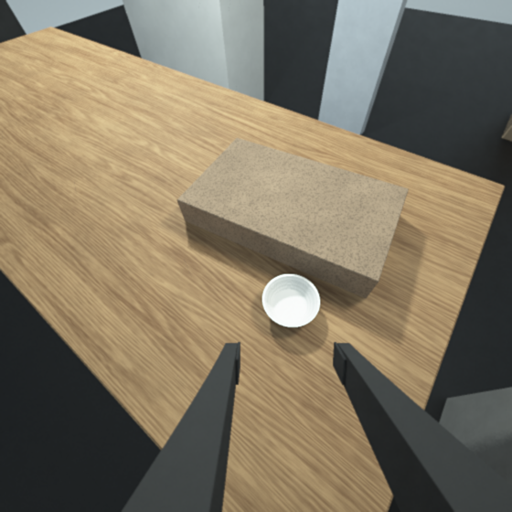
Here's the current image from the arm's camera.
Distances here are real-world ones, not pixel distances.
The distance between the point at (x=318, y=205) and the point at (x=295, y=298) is 117 mm.
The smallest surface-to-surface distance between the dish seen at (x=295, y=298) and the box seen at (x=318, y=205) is 16 mm.
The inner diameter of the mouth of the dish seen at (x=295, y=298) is 56 mm.
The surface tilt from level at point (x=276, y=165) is 0°.
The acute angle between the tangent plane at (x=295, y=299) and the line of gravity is 90°.
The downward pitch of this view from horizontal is 57°.
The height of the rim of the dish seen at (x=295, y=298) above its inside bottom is 15 mm.
